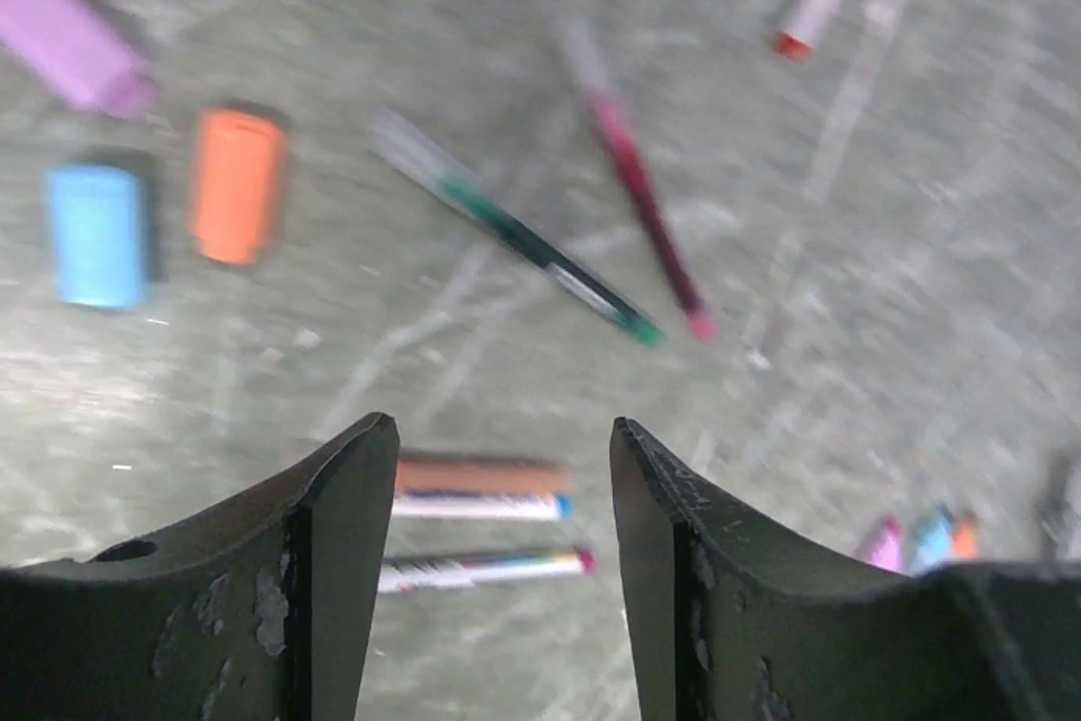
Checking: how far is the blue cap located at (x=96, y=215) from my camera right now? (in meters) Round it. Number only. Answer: 0.20
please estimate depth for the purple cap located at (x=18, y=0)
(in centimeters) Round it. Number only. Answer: 18
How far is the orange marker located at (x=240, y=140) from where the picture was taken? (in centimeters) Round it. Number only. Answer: 20
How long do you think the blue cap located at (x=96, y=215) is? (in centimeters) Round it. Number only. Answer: 4
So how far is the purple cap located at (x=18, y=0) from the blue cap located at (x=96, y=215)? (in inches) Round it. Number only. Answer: 2
